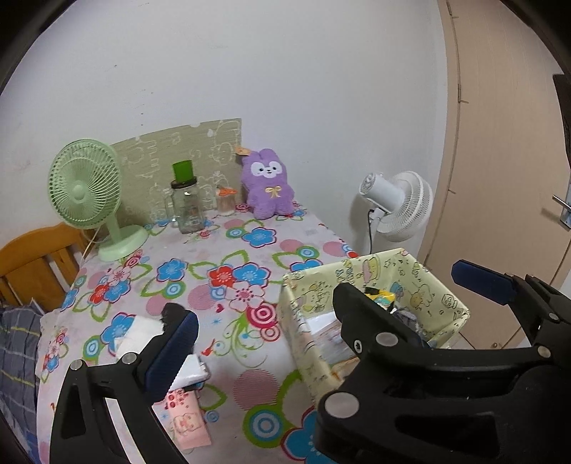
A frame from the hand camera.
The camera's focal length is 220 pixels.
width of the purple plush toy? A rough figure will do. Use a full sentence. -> The span of the purple plush toy from edge to edge is 0.12 metres.
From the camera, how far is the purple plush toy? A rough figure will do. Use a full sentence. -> The purple plush toy has a depth from the camera of 0.58 metres.
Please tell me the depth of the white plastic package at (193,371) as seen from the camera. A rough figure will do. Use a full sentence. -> The camera depth at the white plastic package at (193,371) is 0.21 metres.
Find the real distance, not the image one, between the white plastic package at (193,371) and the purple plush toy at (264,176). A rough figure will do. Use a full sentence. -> Measured in 3D, the distance from the white plastic package at (193,371) to the purple plush toy at (264,176) is 0.51 metres.
